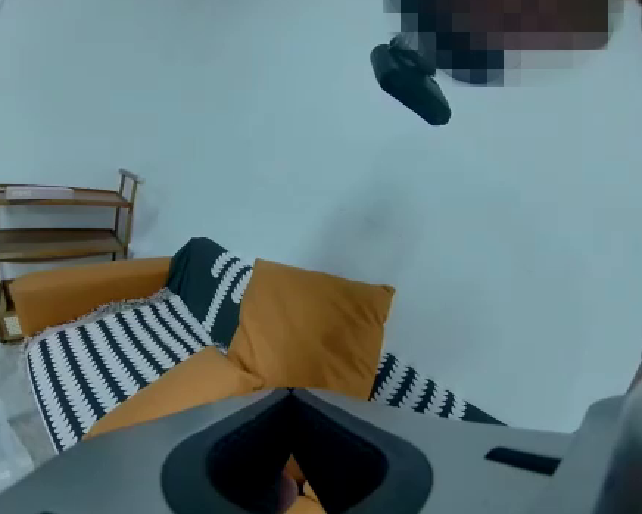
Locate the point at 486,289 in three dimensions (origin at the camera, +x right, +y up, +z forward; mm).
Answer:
(413, -73, 485)

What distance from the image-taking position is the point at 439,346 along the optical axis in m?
0.53

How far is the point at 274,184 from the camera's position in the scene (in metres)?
0.69

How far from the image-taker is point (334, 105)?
23.68 inches

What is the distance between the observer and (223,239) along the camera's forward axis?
0.80 metres

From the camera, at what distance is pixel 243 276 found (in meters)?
0.70

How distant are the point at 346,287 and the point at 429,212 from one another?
0.28 metres

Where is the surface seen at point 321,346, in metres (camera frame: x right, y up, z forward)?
(0.004, -0.199, 0.464)

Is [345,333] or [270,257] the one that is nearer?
[345,333]

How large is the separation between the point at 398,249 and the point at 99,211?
55.49 inches

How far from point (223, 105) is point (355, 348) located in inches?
38.85

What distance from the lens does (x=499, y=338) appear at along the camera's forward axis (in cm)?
46.8

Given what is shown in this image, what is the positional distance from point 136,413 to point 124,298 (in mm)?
504

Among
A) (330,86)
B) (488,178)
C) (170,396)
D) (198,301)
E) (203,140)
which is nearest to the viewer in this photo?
(170,396)

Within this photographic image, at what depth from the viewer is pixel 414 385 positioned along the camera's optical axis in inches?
20.01

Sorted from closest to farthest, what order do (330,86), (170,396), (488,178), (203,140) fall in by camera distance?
(170,396) → (488,178) → (330,86) → (203,140)

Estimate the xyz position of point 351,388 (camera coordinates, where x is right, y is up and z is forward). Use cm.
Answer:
(7.2, -28.8, 44.0)

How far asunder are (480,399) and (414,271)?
1.362ft

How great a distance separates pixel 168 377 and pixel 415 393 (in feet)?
1.91

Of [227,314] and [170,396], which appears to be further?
[227,314]

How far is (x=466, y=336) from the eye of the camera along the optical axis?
19.80 inches

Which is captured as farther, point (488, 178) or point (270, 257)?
point (270, 257)

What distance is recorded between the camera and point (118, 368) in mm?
394
